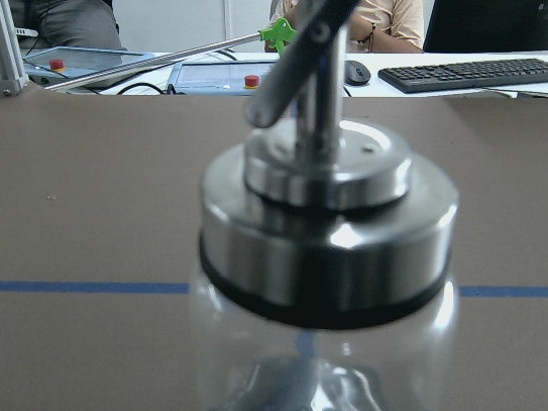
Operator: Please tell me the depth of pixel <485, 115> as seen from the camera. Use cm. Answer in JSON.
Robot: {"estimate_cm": 60.2}
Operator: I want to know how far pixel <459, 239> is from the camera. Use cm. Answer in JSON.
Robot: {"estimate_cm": 36.5}
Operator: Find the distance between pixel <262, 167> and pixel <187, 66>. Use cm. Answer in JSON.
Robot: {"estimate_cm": 104.2}
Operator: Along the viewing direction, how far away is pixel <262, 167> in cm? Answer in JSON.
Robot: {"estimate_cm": 8.4}
